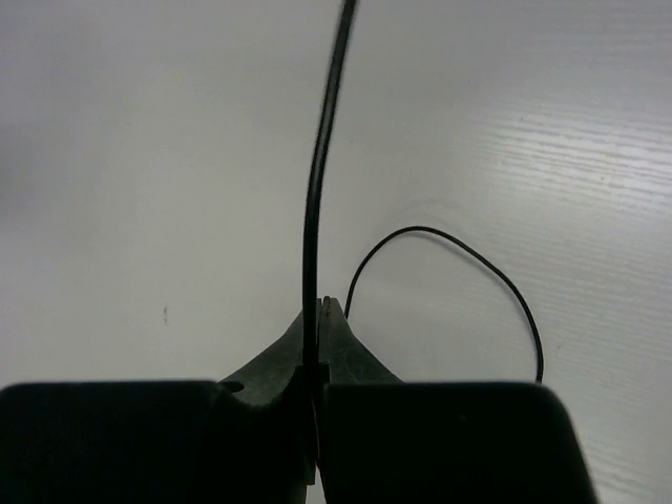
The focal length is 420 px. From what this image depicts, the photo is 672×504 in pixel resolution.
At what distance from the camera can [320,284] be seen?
25.0cm

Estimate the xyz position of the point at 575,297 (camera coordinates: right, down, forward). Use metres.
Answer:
(0.118, 0.021, 0.205)

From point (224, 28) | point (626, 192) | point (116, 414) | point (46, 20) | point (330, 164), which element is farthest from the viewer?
point (46, 20)

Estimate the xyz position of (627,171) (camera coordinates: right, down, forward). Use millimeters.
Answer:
(139, -40, 198)

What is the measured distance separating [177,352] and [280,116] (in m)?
0.17

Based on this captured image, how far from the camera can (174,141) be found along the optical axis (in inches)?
11.25

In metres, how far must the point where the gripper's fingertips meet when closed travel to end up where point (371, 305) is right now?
0.09

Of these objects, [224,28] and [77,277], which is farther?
[77,277]

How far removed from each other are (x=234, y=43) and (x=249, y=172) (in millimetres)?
87

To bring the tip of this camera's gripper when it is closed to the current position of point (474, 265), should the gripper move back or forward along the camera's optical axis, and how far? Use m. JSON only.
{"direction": "forward", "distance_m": 0.072}

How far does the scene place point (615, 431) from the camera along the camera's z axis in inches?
7.81

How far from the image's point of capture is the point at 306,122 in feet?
0.83

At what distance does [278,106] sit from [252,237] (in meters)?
0.08

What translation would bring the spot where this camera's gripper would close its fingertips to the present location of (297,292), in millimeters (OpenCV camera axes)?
(-20, 4, 105)

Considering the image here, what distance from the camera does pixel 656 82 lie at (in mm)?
194

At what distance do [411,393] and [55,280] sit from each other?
37.0 centimetres

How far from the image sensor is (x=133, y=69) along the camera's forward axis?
0.979 ft

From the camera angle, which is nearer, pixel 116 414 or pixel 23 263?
pixel 116 414

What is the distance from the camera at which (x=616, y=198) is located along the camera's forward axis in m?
0.20

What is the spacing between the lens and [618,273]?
0.651ft

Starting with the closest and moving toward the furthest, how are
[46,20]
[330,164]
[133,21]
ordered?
[330,164], [133,21], [46,20]

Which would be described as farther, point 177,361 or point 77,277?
point 77,277

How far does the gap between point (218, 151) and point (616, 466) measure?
11.16 inches

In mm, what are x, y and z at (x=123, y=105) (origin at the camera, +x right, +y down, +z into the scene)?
(-157, -110, 301)

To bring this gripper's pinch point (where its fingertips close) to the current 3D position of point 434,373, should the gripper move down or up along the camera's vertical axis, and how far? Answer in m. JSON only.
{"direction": "down", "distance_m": 0.046}

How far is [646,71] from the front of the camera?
195 millimetres

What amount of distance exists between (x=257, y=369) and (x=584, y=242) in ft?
0.60
